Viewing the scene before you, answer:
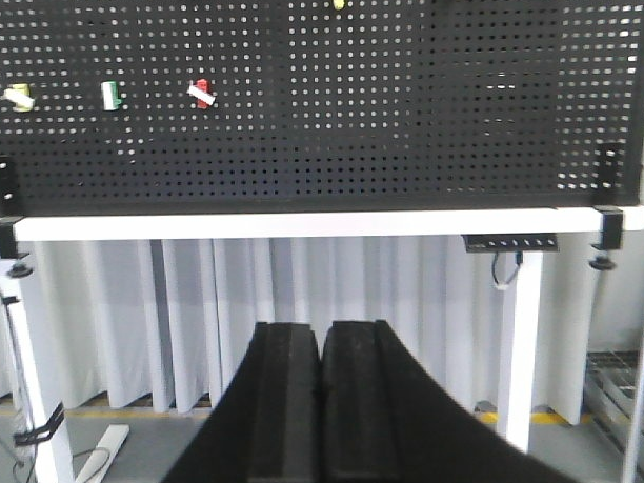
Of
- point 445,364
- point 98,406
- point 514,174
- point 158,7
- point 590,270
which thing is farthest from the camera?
point 98,406

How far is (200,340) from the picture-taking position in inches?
64.50

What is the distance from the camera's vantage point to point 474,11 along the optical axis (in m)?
0.685

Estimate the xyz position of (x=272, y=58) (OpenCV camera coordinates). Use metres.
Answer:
(-0.069, -0.252, 0.705)

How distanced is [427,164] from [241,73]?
293 millimetres

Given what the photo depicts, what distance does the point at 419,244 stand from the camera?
4.940ft

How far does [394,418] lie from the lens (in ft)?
0.267

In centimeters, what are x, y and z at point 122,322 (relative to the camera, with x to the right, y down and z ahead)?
(-62.2, 25.2, 163.7)

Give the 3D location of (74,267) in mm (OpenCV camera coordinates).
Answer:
(-765, 81, 1615)

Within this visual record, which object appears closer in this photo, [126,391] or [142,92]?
[142,92]

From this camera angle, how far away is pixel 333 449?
0.075 metres

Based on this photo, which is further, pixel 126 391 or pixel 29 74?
pixel 126 391

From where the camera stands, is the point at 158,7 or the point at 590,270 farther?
the point at 590,270

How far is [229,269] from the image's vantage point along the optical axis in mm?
1541

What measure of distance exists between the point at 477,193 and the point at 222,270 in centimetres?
93.8

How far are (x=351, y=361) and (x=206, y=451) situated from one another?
34mm

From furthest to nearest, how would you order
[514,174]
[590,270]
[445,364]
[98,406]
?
1. [98,406]
2. [445,364]
3. [590,270]
4. [514,174]

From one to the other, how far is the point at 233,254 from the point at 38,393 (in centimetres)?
59.3

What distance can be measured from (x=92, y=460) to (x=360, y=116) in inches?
51.50

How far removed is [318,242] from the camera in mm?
1516

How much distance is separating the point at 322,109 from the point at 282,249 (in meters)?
0.849

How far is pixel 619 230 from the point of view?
74.4cm

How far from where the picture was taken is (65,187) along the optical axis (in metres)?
0.766
